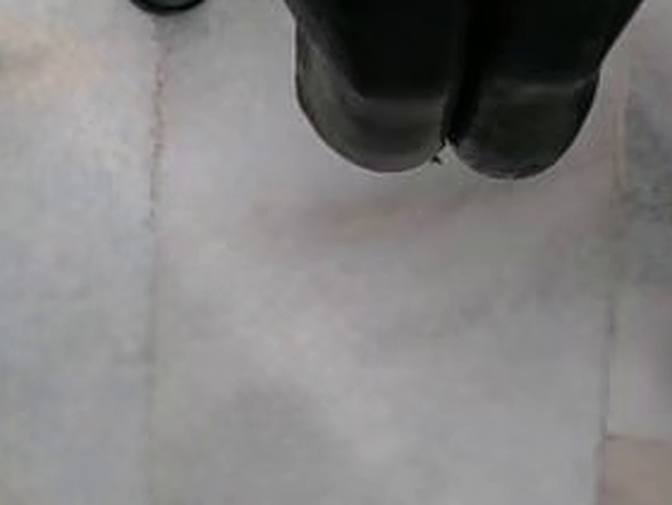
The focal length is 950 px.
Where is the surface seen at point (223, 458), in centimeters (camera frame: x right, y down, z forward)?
(-7.3, 13.5, 63.8)

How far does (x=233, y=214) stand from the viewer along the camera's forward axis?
0.621 metres

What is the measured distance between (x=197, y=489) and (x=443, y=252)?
0.225 meters

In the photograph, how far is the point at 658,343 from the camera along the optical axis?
2.223 ft

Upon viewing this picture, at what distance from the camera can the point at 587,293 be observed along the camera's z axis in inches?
26.14

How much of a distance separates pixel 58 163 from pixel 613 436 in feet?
1.383

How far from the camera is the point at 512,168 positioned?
0.308 ft

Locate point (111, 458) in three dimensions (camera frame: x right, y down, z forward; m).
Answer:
(-0.143, 0.132, 0.627)

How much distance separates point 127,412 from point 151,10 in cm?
25.3

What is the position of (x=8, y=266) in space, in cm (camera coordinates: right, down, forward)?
(-20.2, 0.9, 60.5)

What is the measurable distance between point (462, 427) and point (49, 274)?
11.47 inches

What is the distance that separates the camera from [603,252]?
0.662m

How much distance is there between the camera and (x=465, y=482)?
66.7 cm

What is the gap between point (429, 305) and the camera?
64.7 centimetres

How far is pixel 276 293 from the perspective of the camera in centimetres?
63.1

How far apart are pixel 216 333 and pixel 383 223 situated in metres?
0.130

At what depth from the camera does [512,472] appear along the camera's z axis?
672 mm

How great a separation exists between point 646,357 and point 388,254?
204 millimetres
